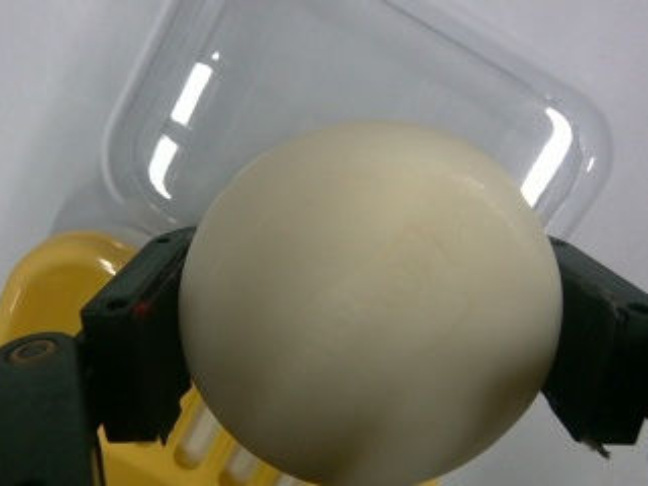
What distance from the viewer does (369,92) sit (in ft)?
0.457

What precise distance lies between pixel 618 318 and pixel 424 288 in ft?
0.097

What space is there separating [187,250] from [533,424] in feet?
0.454

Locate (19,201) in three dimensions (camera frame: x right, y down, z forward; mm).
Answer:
(-107, -15, 150)

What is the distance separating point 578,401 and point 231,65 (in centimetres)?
12.8

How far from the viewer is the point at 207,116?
0.142 m

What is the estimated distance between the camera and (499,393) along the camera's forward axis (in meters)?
0.075

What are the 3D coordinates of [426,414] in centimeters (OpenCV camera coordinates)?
(1.7, 2.9, 7.4)

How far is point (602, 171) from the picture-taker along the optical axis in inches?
5.55

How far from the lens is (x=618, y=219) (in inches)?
5.64

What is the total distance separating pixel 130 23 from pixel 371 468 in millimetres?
145

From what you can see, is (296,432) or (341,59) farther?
(341,59)

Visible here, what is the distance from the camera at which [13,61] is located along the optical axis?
14.3 cm

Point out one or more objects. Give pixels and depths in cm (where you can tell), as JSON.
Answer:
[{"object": "cream ball", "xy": [371, 304], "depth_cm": 7.0}, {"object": "clear lid", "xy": [361, 92]}]

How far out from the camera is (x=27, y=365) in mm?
62

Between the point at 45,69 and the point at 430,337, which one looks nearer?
the point at 430,337

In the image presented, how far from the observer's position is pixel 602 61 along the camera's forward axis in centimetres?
13.5
